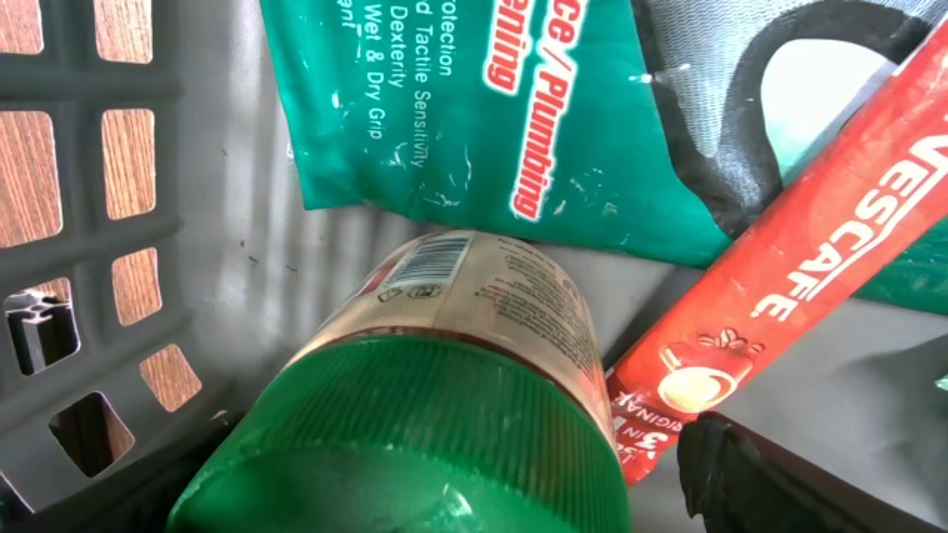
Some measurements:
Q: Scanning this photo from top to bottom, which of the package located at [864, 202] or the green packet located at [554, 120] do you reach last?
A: The package.
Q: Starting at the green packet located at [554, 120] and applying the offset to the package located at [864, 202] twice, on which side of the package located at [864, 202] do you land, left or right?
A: Right.
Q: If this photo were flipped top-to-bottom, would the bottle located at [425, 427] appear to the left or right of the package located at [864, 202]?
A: Left.
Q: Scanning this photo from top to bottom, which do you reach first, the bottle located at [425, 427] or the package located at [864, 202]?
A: The package.
